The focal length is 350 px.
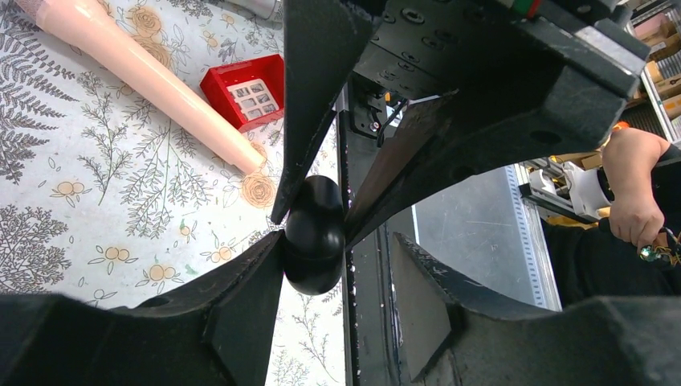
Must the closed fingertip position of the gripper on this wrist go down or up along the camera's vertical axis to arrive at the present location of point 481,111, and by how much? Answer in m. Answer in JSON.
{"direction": "up", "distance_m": 0.043}

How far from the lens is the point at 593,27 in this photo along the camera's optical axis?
7.8cm

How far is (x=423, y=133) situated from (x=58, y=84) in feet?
1.045

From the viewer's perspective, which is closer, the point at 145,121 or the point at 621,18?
the point at 621,18

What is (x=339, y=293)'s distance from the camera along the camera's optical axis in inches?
15.60

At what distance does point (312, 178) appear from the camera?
0.153m

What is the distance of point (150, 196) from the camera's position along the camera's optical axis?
30.3 centimetres

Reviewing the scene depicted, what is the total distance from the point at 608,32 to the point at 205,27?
0.411m

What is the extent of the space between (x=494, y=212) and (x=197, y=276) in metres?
0.569

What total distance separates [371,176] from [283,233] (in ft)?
0.166

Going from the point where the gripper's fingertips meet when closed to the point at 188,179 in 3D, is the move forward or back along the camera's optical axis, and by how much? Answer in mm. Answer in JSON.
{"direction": "forward", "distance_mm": 178}

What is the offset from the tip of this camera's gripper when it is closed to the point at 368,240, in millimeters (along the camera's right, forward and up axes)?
(36, 299, -37)

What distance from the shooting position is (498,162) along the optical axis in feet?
0.336

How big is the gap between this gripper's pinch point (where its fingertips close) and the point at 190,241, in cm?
21.3

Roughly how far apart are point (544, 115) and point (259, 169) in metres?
0.334

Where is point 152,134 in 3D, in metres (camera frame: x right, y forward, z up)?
(-0.177, 0.319, 0.058)

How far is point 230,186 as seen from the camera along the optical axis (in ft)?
1.157

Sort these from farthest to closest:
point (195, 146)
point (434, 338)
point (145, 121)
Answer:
point (195, 146), point (145, 121), point (434, 338)

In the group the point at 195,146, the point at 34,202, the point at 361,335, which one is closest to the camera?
the point at 34,202

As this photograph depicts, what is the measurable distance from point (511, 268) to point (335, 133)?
0.443 metres

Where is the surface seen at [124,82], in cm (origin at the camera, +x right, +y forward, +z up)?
(-20.3, 31.8, 10.6)

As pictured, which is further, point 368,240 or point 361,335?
point 368,240

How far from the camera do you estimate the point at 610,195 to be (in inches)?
35.73

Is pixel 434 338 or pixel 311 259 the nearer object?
pixel 434 338

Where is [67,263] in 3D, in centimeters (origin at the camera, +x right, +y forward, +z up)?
(-20.3, 25.3, -4.9)

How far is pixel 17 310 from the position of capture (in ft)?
0.108

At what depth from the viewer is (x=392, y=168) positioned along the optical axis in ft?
0.452
